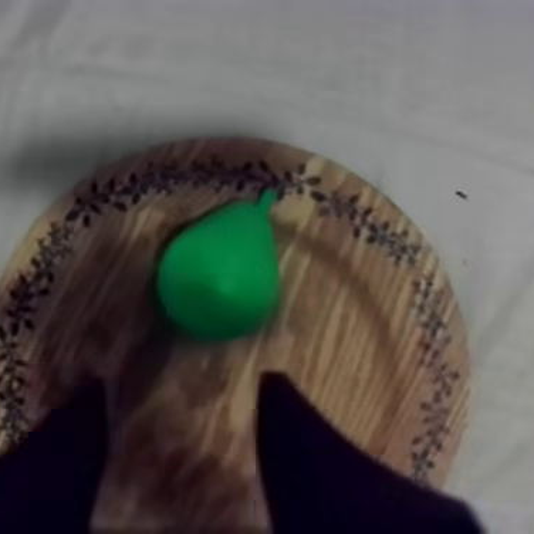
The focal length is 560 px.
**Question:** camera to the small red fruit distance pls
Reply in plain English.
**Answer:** I can't find the small red fruit in this picture.

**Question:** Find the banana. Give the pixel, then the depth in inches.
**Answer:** I don't see the banana anywhere in the frame.

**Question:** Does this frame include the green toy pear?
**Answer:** Yes

